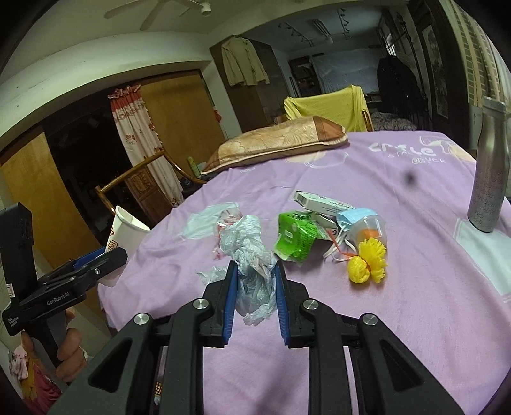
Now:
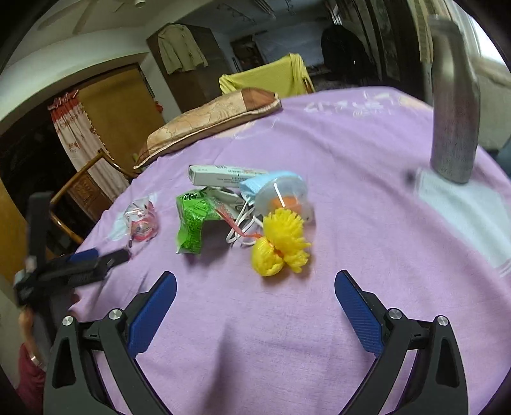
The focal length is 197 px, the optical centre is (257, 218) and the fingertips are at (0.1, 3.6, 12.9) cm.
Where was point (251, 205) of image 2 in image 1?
[345, 231]
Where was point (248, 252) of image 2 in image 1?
[340, 266]
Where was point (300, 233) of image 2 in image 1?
[383, 256]
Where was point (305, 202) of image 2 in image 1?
[384, 235]
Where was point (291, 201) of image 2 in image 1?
[375, 233]
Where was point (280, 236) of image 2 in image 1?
[374, 256]
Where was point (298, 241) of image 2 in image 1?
[381, 261]
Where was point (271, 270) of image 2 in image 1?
[362, 279]
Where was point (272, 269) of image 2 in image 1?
[363, 278]
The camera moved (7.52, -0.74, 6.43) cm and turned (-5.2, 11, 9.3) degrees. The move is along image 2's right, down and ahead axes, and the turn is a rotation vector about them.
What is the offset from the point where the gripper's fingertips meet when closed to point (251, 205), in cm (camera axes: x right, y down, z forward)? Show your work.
Same point in image 1: (345, 231)
Lens distortion: too large to triangulate
Estimated depth ≈ 19.9 cm
Right of the camera = (x - centre x) × depth / focal length = (251 - 257) × 19.9 / 197 = -0.6 cm
Down from the camera = (y - centre y) × depth / focal length = (205 - 218) × 19.9 / 197 = -1.3 cm
Offset = (right, down, depth) - fingertips = (-0.6, -1.3, 19.9) - (0.1, 3.6, 12.9) = (-0.7, -4.9, 7.0) cm
If I closed now, would that point be between the fingertips? no
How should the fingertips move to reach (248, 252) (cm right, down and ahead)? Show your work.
Same point in image 1: (340, 266)
Lens distortion: too large to triangulate
Estimated depth ≈ 19.2 cm
Right of the camera = (x - centre x) × depth / focal length = (248 - 257) × 19.2 / 197 = -0.9 cm
Down from the camera = (y - centre y) × depth / focal length = (252 - 218) × 19.2 / 197 = 3.3 cm
Offset = (right, down, depth) - fingertips = (-0.9, 3.3, 19.2) - (0.1, 3.6, 12.9) = (-1.0, -0.3, 6.3) cm
If I closed now, would that point be between the fingertips? no
